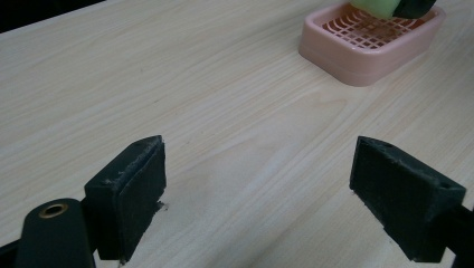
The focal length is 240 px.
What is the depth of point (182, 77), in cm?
23.8
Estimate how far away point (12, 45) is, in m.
0.291
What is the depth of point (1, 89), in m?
0.241
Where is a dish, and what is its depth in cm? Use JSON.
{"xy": [362, 61], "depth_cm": 20.3}
